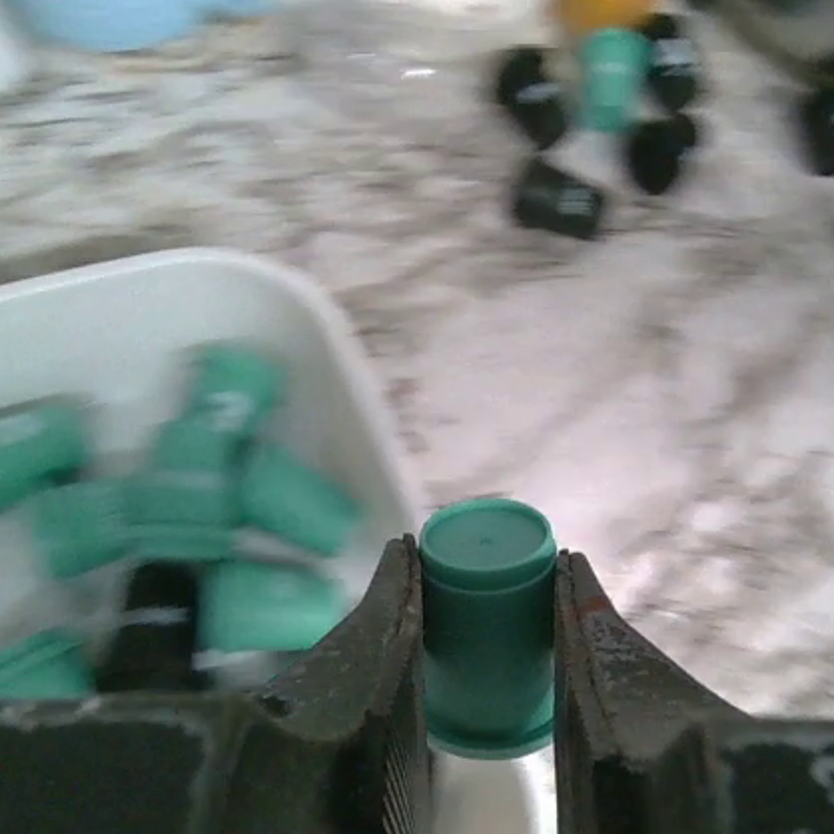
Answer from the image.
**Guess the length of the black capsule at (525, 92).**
about 47 mm

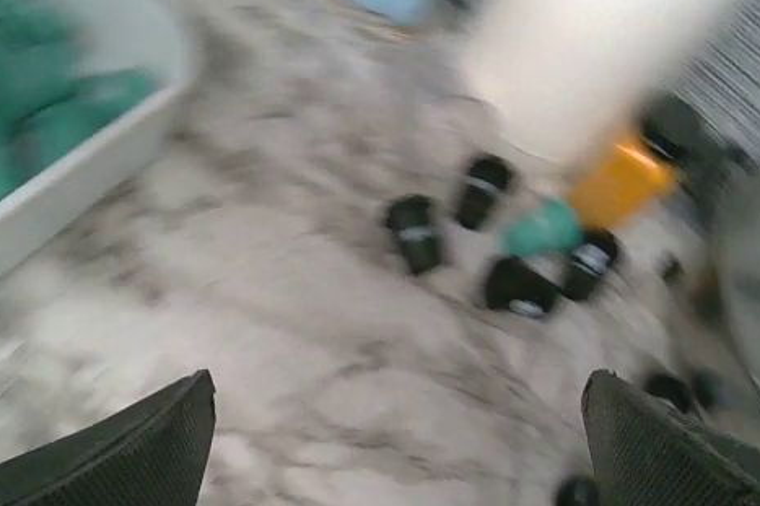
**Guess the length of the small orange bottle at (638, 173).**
about 96 mm

